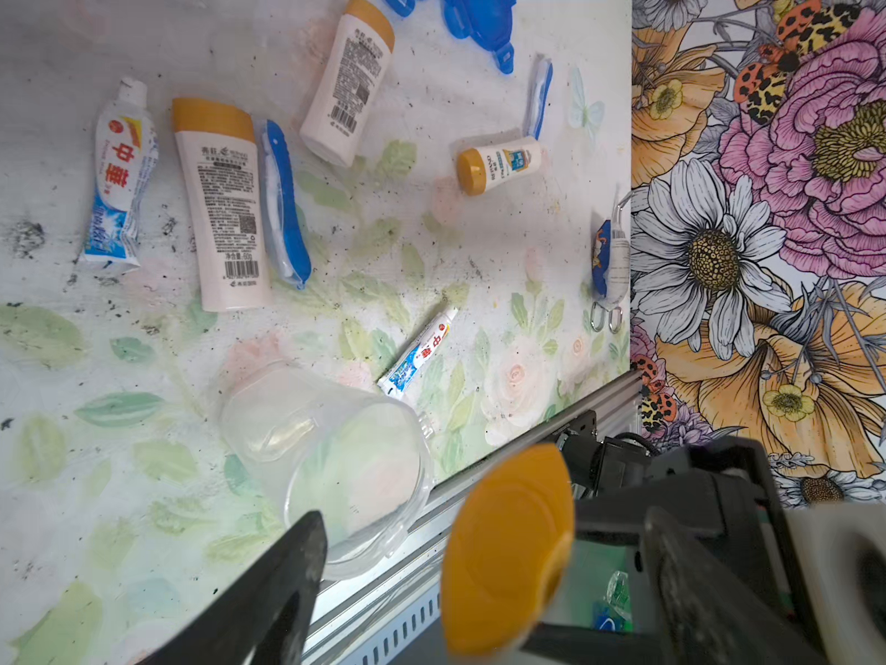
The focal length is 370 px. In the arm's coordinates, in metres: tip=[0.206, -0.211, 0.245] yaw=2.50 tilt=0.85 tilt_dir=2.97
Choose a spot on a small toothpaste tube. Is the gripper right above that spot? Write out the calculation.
Small toothpaste tube: pixel (125, 137)
Going straight down, the gripper lands at: (489, 533)
Offset right in the image ≈ -0.050 m
Offset up in the image ≈ 0.132 m
Image right, in the arm's axes = (cos(yaw), sin(yaw)) = (cos(2.50), sin(2.50)) = (-0.801, 0.598)
Image up, in the arm's axes = (-sin(yaw), cos(yaw)) = (-0.598, -0.801)
Move = offset right × image right + offset up × image up = -0.050 × (-0.801, 0.598) + 0.132 × (-0.598, -0.801) = (-0.039, -0.136) m
New position = tip + move = (0.206, -0.211) + (-0.039, -0.136) = (0.167, -0.347) m
Length of the move = √((-0.039)² + (-0.136)²) = 0.141 m
Lined up (within 0.02 m)? 0.141 ≥ 0.02, so no
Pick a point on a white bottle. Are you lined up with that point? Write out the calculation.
White bottle: pixel (332, 128)
Going straight down, the gripper lands at: (489, 533)
Offset right in the image ≈ 0.060 m, after correcting for the viewing angle (in raw pixels, the point is left of the landing spot)
Offset up in the image ≈ 0.159 m
Image right, in the arm's axes = (cos(yaw), sin(yaw)) = (cos(2.50), sin(2.50)) = (-0.801, 0.598)
Image up, in the arm's axes = (-sin(yaw), cos(yaw)) = (-0.598, -0.801)
Move = offset right × image right + offset up × image up = 0.060 × (-0.801, 0.598) + 0.159 × (-0.598, -0.801) = (-0.143, -0.091) m
New position = tip + move = (0.206, -0.211) + (-0.143, -0.091) = (0.063, -0.302) m
Length of the move = √((-0.143)² + (-0.091)²) = 0.169 m
Lined up (within 0.02 m)? 0.169 ≥ 0.02, so no
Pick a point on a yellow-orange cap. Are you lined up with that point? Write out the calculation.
Yellow-orange cap: pixel (384, 31)
Going straight down, the gripper lands at: (489, 533)
Offset right in the image ≈ 0.109 m, after correcting for the viewing angle (in raw pixels, the point is left of the landing spot)
Offset up in the image ≈ 0.243 m
Image right, in the arm's axes = (cos(yaw), sin(yaw)) = (cos(2.50), sin(2.50)) = (-0.801, 0.598)
Image up, in the arm's axes = (-sin(yaw), cos(yaw)) = (-0.598, -0.801)
Move = offset right × image right + offset up × image up = 0.109 × (-0.801, 0.598) + 0.243 × (-0.598, -0.801) = (-0.233, -0.129) m
New position = tip + move = (0.206, -0.211) + (-0.233, -0.129) = (-0.027, -0.340) m
Length of the move = √((-0.233)² + (-0.129)²) = 0.266 m
Lined up (within 0.02 m)? 0.266 ≥ 0.02, so no
